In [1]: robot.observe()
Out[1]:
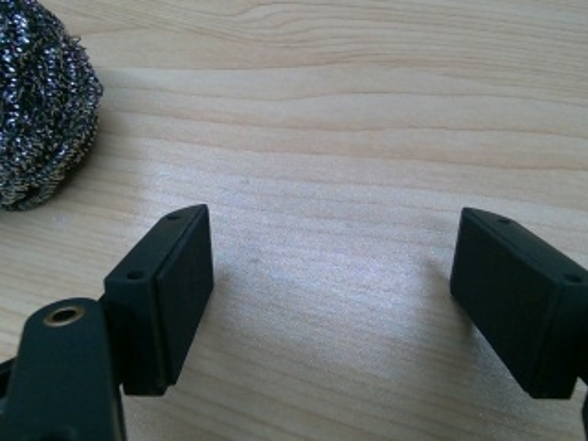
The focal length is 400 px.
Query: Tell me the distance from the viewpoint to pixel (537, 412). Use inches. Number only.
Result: 3.6
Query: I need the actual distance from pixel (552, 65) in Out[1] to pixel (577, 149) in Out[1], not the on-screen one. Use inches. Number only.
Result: 1.6
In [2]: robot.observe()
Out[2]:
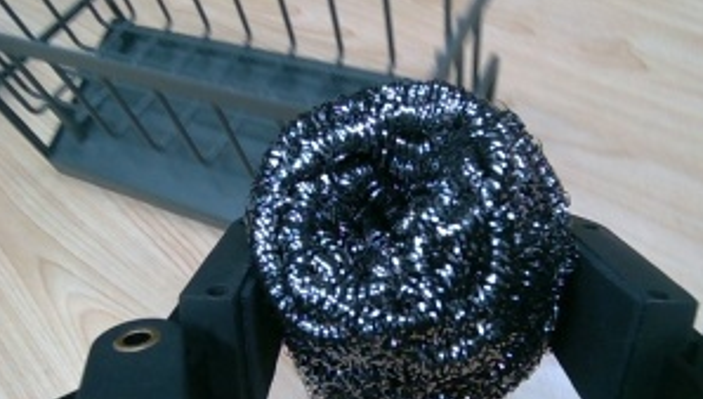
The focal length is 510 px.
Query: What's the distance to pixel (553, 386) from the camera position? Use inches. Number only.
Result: 7.5
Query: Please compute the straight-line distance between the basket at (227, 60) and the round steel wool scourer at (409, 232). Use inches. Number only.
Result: 9.2
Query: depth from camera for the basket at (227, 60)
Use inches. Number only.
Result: 11.1
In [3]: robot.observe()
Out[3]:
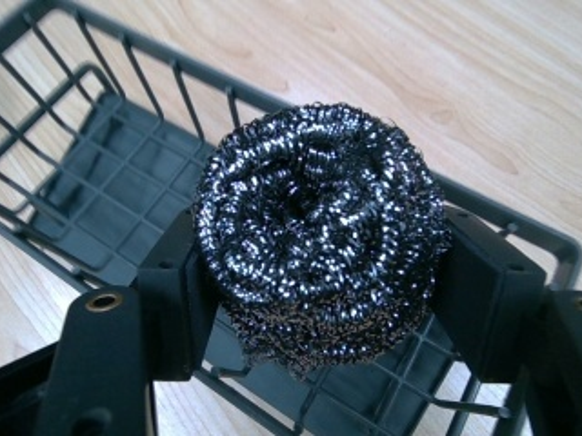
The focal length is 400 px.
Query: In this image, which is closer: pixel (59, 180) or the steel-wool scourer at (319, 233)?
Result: steel-wool scourer at (319, 233)
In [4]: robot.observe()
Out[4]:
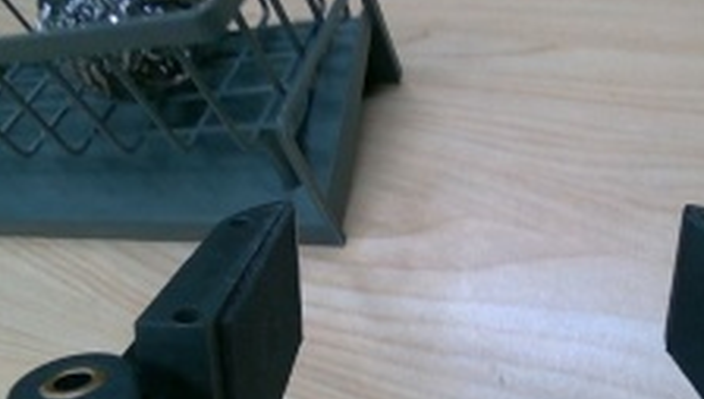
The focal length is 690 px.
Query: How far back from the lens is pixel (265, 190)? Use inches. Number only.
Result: 10.4
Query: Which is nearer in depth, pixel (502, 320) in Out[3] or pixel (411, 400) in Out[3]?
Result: pixel (502, 320) in Out[3]
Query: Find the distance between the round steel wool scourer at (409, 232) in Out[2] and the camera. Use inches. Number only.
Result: 2.9
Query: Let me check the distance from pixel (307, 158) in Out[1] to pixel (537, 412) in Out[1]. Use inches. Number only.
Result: 3.5
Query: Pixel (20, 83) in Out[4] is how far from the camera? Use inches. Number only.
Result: 14.1
